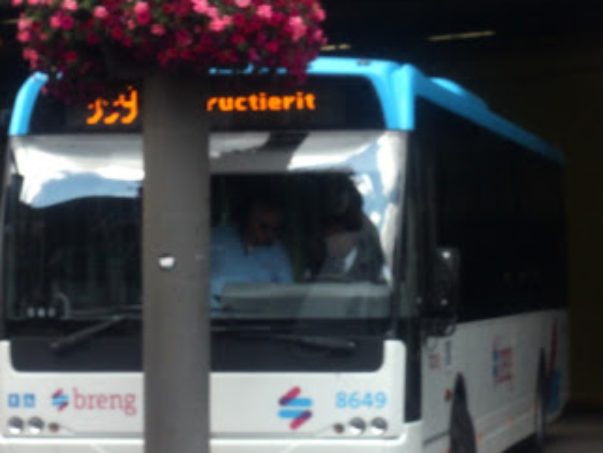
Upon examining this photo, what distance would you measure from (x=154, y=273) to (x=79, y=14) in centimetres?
144

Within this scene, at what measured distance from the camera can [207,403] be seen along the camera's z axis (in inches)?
392

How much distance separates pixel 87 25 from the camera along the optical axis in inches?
382

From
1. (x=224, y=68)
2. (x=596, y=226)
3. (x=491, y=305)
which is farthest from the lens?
(x=596, y=226)

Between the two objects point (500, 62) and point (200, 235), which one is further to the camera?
point (500, 62)

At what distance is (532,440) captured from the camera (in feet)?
55.8

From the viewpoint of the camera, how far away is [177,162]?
32.6 ft

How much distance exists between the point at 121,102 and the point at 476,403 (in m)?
3.84

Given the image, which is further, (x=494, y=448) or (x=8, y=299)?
(x=494, y=448)

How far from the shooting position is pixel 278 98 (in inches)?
434

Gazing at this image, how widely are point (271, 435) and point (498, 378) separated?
4253 millimetres

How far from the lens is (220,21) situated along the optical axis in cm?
955

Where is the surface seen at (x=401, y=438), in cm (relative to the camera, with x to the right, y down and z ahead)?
(57, 122, 1055)

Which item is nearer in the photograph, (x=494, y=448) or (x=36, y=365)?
(x=36, y=365)

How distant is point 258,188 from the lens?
35.9ft

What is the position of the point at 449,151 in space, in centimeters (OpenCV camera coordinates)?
(100, -50, 1228)

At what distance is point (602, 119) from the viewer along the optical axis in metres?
28.2

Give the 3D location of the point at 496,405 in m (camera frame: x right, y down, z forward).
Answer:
(1.54, 1.41, 14.40)

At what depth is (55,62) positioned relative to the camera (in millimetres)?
9947

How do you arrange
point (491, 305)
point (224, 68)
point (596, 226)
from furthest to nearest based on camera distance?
point (596, 226) > point (491, 305) > point (224, 68)

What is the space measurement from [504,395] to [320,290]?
4.55 meters

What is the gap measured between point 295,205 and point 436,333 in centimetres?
129

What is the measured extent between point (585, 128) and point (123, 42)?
1956 centimetres
